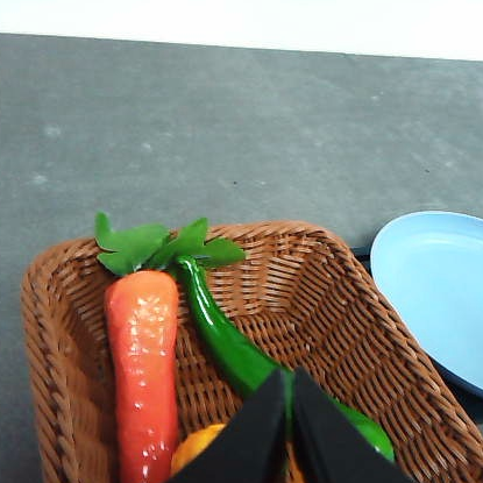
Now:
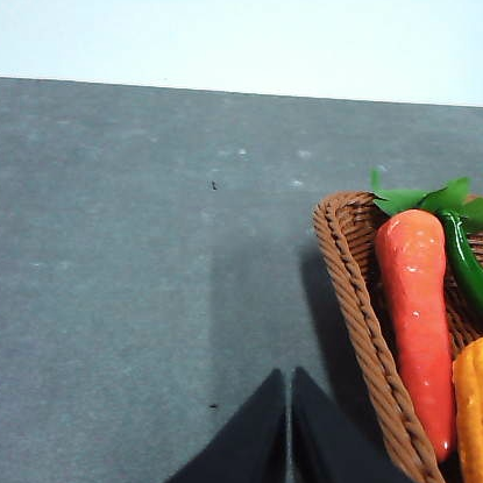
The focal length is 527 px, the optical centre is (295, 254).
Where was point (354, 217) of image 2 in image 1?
[80, 271]
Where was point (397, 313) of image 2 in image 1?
[118, 404]
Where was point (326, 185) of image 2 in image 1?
[76, 180]
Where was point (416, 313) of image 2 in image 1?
[137, 404]
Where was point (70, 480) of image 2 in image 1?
out of view
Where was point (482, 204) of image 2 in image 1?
[221, 243]
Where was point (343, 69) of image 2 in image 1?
[103, 4]
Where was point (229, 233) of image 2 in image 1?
out of view
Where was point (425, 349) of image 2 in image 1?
[145, 448]
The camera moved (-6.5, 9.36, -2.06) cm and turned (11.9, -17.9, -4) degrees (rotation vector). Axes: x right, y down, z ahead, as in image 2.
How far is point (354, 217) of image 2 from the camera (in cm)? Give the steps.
Same point in image 1: (80, 271)
Lens distortion: small
Without the rotation = (80, 271) rotated by (-11.9, 17.9, 4) degrees = (248, 369)
Disparity in y = 369 − 217 = 152 px
Pixels from centre = 369 − 254 = 115 px
Depth = (focal length × move down − pixels from centre × move ahead) / disparity = (527 × 9.36 − 115 × (-2.06)) / 152 = (4932.72 − (-236.9)) / 152 = 5169.62 / 152 = 34.0 cm
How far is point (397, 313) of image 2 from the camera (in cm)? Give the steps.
Same point in image 1: (118, 404)
Lens distortion: small
Without the rotation = (118, 404) rotated by (-11.9, 17.9, 4) degrees = (268, 512)
Disparity in y = 512 − 313 = 199 px
Pixels from centre = 512 − 254 = 258 px
Depth = (focal length × move down − pixels from centre × move ahead) / disparity = (527 × 9.36 − 258 × (-2.06)) / 199 = (4932.72 − (-531.48)) / 199 = 5464.2 / 199 = 27.5 cm
